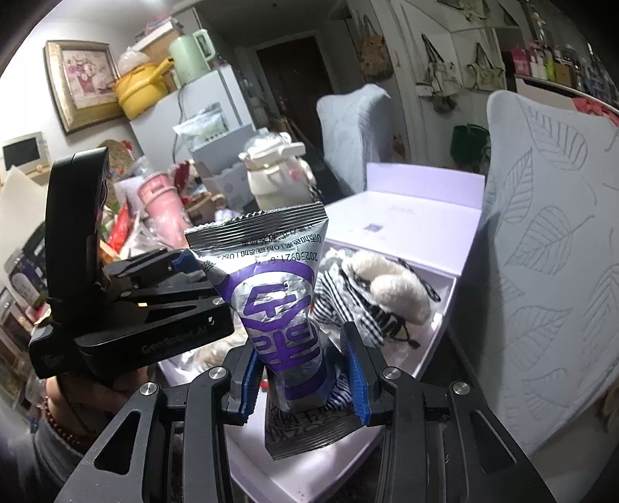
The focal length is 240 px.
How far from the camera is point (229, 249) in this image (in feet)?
0.318

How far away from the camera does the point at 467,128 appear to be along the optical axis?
1270 mm

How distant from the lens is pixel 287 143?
36.4 cm

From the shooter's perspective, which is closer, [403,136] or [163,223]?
[163,223]

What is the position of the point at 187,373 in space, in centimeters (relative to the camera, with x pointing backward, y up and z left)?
(-22.4, -12.3, 13.2)

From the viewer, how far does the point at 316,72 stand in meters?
2.711

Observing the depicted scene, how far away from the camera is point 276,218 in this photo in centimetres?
10.5

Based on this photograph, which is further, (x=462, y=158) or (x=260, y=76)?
(x=260, y=76)

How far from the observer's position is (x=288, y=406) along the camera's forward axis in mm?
95

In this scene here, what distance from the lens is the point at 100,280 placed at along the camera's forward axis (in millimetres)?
89

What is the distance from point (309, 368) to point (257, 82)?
3886mm

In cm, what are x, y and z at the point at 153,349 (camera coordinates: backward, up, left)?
(-8.5, -3.8, 6.7)

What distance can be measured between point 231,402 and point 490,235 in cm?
44.0

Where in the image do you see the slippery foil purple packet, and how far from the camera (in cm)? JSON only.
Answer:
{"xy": [279, 310], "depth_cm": 8.7}

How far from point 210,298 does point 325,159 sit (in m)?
0.722

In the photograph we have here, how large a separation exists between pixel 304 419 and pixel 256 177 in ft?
1.162

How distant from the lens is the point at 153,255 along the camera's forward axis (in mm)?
175

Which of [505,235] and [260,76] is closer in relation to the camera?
[505,235]
